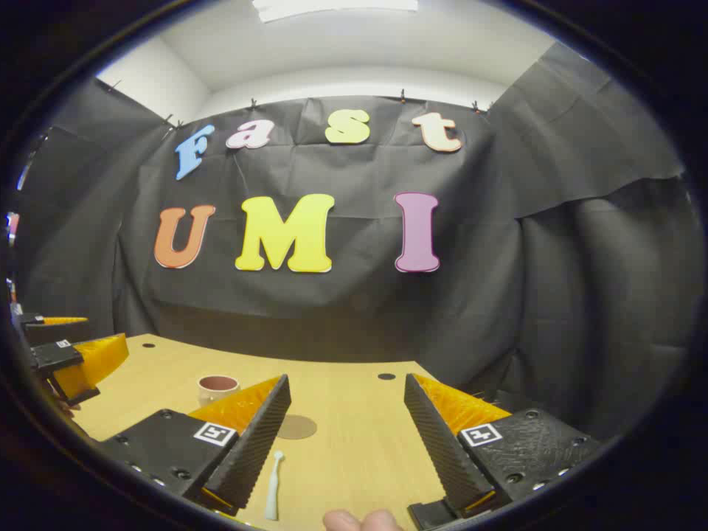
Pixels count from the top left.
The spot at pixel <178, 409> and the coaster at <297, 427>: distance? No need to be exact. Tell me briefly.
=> Estimated: 26 cm.
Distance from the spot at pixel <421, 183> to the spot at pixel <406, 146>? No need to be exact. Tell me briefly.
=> Somewhere around 23 cm.
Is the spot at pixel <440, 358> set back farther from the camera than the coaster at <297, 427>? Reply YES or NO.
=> YES
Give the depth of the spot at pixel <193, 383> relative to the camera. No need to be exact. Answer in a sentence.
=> I'd estimate 44 cm.
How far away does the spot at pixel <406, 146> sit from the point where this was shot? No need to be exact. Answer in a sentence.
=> It's roughly 88 cm from the lens.
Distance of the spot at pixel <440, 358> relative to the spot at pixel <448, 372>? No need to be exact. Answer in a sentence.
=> I'd say 8 cm.
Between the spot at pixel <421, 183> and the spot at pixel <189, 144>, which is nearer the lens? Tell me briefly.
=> The spot at pixel <421, 183>.
